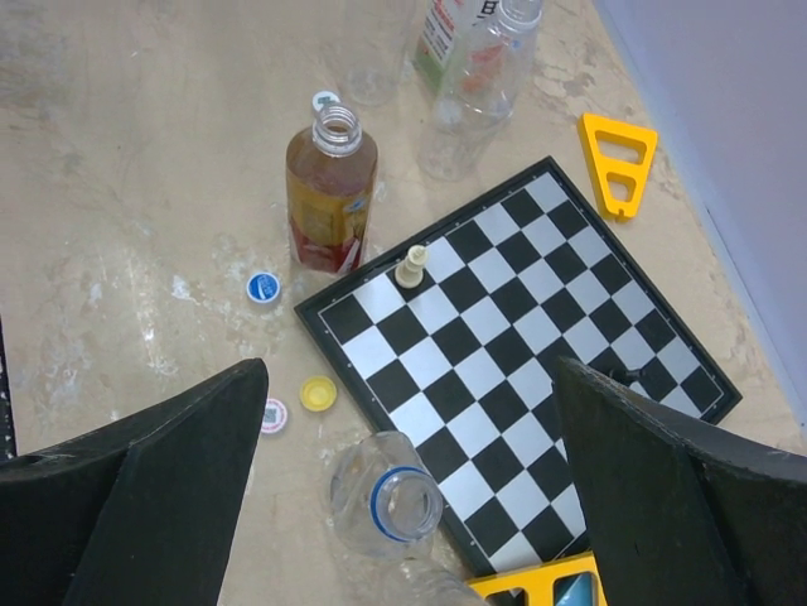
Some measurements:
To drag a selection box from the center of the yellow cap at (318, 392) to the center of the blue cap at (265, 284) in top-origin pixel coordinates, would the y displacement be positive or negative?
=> Negative
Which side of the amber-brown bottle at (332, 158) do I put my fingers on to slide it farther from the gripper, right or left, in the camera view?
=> Right
